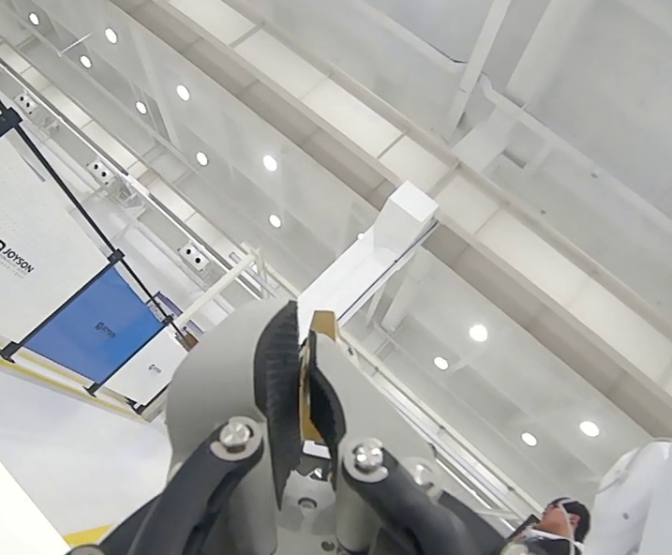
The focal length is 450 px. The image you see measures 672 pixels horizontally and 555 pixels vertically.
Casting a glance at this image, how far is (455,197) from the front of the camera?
5744 millimetres

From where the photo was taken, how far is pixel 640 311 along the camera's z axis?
524.2 cm

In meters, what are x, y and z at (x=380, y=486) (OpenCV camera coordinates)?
(0.009, 0.043, 0.088)

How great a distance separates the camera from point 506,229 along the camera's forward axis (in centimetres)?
563.5

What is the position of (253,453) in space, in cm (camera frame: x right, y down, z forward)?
(-1.8, 3.8, 9.3)

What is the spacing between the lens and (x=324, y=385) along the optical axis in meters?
0.120

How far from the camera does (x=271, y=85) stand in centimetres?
634.9

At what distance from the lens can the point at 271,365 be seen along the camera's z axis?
11.9cm

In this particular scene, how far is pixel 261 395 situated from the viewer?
10.9 cm

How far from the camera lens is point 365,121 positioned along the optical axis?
6197 mm

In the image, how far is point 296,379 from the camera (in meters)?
0.135
